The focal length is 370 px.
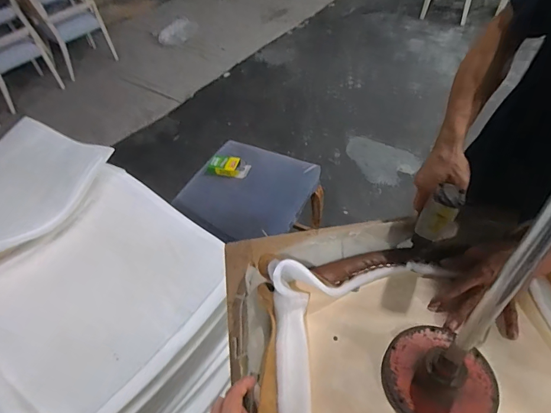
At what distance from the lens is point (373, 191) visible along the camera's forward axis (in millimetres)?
2330

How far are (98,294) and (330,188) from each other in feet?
5.221

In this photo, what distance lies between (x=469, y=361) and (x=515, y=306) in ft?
0.446

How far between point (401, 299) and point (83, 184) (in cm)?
94.1

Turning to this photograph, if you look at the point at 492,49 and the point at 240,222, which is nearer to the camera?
the point at 492,49

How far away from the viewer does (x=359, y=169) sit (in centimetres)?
244.7

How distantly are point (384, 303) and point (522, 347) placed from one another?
200mm

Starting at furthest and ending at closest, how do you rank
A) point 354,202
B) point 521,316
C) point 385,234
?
point 354,202, point 385,234, point 521,316

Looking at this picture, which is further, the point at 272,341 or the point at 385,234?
the point at 385,234

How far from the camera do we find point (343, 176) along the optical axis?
2393mm

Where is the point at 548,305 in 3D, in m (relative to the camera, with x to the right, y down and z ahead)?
(0.424, 0.154, 0.621)

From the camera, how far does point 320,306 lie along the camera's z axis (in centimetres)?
65.9

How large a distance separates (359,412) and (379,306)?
168 millimetres

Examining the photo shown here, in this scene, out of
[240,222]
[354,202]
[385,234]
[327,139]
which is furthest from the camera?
[327,139]

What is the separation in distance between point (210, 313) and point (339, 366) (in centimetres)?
46.1

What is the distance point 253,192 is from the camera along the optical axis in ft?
4.634

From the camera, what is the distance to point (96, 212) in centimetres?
111.8

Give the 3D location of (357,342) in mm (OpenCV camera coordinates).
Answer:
(128, 215, 614)

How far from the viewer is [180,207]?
1.324 m

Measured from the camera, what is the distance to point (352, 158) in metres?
2.504

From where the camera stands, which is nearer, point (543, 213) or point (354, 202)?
point (543, 213)

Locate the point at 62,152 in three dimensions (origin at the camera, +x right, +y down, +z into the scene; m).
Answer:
(-0.740, -0.189, 1.246)

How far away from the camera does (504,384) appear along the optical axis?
566mm
